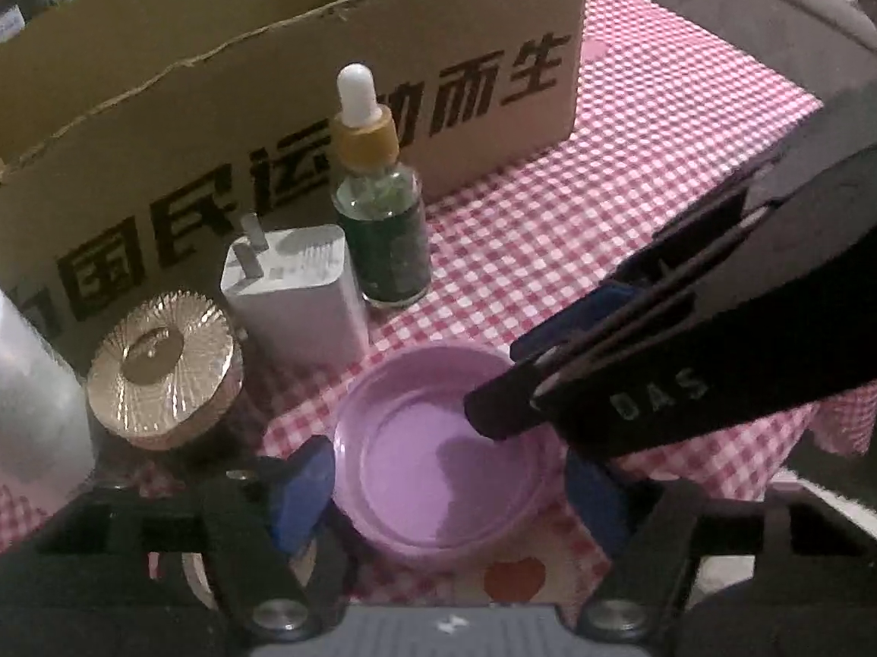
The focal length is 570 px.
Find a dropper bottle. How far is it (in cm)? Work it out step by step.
Position in the image: (379, 205)
Opposite edges: (332, 191), (419, 179)
Apparent size = sqrt((419 - 332)^2 + (191 - 179)^2) = 88 px
Real size: about 3.1 cm
Depth = focal length * real size / apparent size = 570 * 3.1 / 88 = 20.1 cm
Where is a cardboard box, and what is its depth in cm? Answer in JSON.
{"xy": [96, 157], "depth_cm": 15.0}
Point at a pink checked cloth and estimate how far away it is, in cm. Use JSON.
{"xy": [674, 105], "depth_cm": 31.3}
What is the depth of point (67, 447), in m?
0.157
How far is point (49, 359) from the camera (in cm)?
15.2
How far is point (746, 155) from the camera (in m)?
0.283
